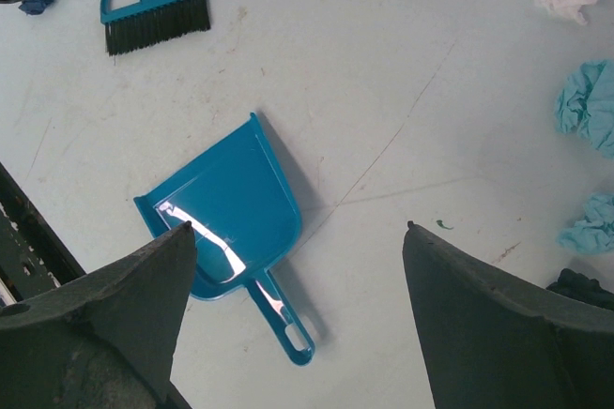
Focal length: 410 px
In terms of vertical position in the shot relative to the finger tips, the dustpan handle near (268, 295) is further down.
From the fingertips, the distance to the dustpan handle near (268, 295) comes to 18.2 cm.
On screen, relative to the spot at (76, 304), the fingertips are higher.
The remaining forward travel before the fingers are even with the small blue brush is 26.4 cm.
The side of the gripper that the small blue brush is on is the left.
